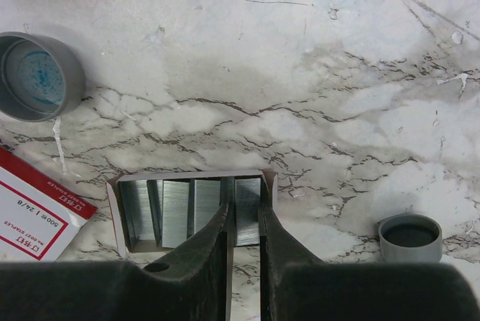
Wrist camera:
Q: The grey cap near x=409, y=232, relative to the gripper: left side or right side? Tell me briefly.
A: From the hand's current position, the grey cap near x=409, y=232 is to the right.
